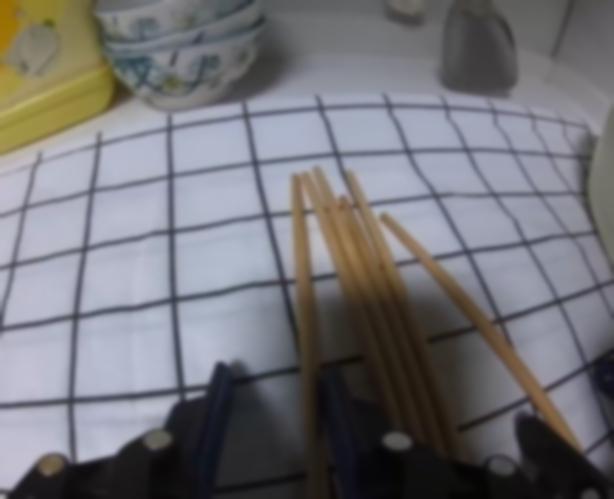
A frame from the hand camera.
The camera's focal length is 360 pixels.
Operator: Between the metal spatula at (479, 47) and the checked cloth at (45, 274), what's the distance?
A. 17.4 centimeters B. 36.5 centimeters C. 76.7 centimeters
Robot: B
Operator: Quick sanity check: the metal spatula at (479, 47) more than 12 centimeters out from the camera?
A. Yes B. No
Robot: A
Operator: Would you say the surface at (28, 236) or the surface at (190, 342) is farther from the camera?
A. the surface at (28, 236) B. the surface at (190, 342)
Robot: A
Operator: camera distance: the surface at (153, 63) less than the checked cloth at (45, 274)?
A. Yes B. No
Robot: B
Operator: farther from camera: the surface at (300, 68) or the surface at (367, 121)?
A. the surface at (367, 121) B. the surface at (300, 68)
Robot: B
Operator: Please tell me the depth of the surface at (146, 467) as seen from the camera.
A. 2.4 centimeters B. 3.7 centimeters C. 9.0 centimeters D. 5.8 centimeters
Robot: D
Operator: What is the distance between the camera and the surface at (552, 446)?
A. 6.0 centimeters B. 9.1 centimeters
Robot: B
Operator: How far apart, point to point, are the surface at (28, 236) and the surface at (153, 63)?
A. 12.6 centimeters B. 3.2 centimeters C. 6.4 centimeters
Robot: A
